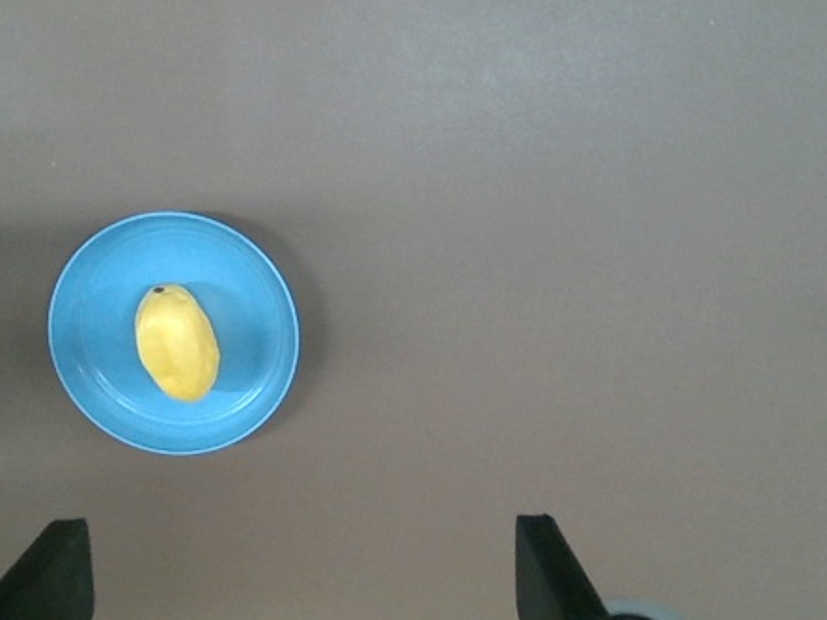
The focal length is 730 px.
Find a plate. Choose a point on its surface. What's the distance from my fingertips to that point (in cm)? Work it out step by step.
Where the fingertips would meet: at (304, 529), depth ≈ 16.4 cm
Plate: at (142, 253), depth ≈ 56.4 cm
Ahead = object depth - fingertip depth = 56.4 - 16.4 = 40.0 cm
Right of the fingertips ≈ -15.3 cm
Down from the fingertips ≈ -7.0 cm
Distance = √(ahead² + right² + down²) = √(40.0² + (-15.3)² + (-7.0)²) = 43.4 cm
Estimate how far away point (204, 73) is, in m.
0.546
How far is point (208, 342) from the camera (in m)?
0.532
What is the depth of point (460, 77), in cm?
54.2
